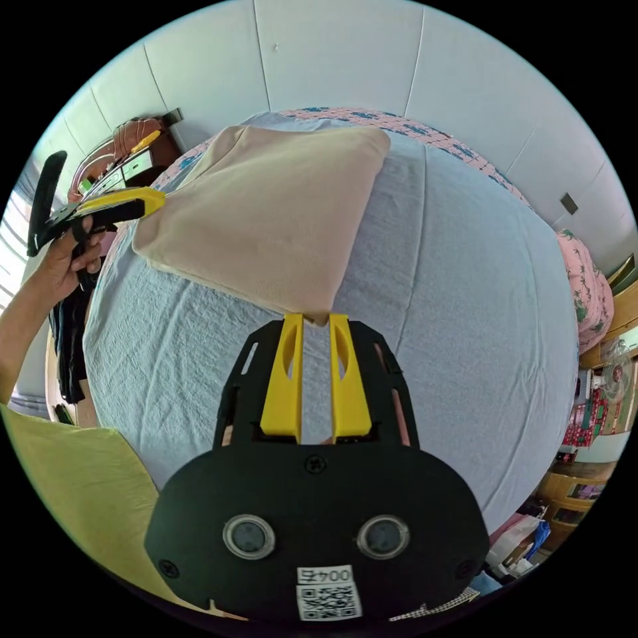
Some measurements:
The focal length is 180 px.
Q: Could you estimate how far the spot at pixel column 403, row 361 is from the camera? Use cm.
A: Depth: 16.6 cm.
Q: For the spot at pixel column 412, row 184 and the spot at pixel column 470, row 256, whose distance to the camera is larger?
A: That's the spot at pixel column 412, row 184.
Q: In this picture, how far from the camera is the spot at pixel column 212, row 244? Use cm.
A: It's roughly 14.9 cm from the lens.
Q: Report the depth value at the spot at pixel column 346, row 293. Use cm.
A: Roughly 18.3 cm.
